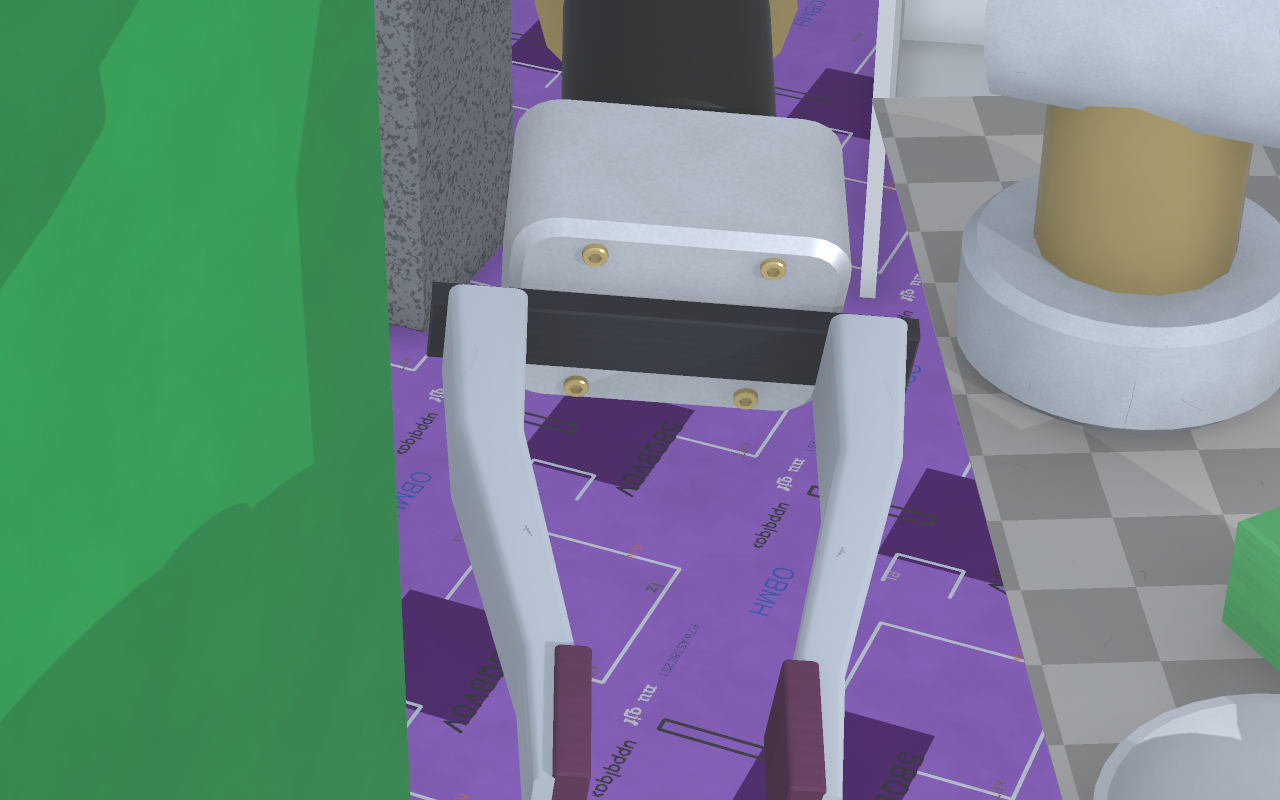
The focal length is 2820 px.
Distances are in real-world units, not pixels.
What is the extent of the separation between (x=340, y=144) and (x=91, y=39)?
0.164 m

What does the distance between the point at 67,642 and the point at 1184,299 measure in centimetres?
33.3

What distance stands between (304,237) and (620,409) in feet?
4.890

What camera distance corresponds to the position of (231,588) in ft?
2.985

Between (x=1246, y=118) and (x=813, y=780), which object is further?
(x=1246, y=118)

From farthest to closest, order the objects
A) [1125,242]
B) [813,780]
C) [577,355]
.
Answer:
[1125,242], [577,355], [813,780]

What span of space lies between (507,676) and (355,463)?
1.608 ft

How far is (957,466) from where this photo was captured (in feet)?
7.624

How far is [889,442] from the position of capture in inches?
20.36

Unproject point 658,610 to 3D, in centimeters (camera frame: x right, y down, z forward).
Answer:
(1.4, 16.2, 216.2)

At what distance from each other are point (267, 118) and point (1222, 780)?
0.367 metres

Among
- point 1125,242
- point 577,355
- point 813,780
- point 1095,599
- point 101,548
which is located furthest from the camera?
point 101,548

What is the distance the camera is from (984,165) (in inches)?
35.66

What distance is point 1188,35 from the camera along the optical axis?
28.34 inches

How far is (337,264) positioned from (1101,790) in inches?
15.31

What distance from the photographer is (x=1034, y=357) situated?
77.7 centimetres

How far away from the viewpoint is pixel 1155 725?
0.640 metres

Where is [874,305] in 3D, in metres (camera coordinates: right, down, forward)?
(0.210, -0.085, 2.527)

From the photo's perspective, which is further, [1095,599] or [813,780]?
[1095,599]

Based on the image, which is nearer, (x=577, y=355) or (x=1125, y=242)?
(x=577, y=355)

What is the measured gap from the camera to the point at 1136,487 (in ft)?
2.497

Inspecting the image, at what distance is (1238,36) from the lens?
71.5cm

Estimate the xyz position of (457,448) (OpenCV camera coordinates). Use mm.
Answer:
(-33, 9, 513)
